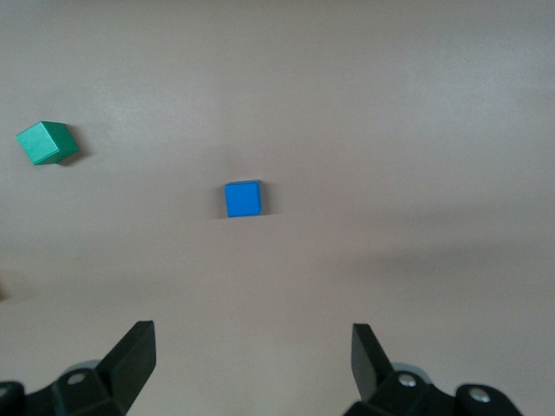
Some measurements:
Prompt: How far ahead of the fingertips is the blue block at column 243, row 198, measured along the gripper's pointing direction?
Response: 34.3 centimeters.

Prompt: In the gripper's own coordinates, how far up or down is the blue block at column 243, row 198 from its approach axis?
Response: Up 3.7 centimeters.

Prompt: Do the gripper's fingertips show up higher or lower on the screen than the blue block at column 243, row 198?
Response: Lower.

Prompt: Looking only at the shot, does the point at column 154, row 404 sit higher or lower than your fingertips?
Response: Lower.

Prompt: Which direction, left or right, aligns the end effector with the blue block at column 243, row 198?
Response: Left.

